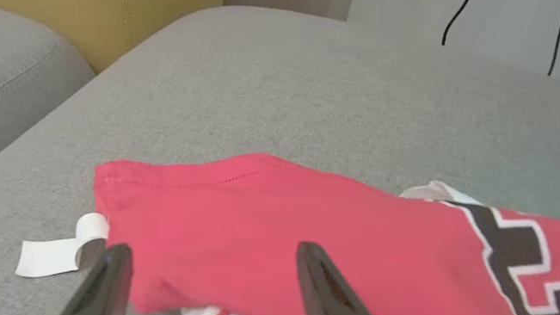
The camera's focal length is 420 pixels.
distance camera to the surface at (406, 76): 419 millimetres.
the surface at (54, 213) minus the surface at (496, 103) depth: -156 millimetres.
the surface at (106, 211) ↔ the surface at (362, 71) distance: 273 millimetres.
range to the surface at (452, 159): 328 millimetres.
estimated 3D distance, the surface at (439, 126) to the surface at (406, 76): 78 millimetres.
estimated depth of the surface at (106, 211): 231 millimetres.
